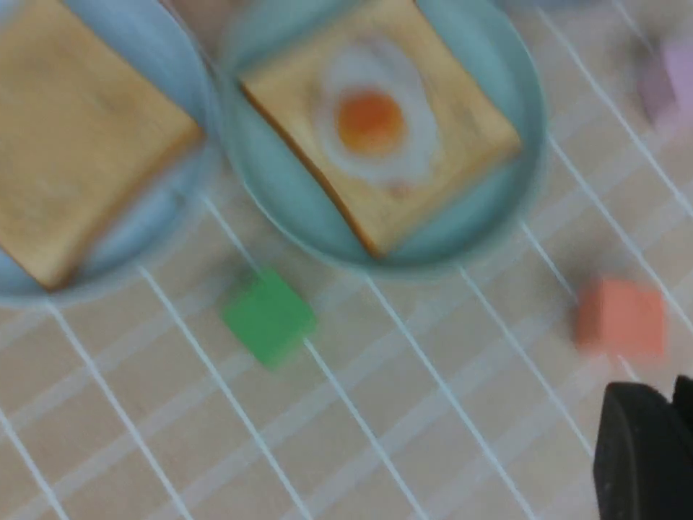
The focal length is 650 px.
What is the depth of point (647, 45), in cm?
42.5
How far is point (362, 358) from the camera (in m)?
0.359
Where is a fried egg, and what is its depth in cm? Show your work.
Location: (375, 116)
Opposite edges: (348, 45), (398, 190)
Size in pixels = sqrt((398 - 348)^2 + (190 - 45)^2) = 153 px
Real size: about 9.0 cm
Distance = focal length * real size / size in pixels = 650 * 9.0 / 153 = 38.2 cm
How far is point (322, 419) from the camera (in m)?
0.349
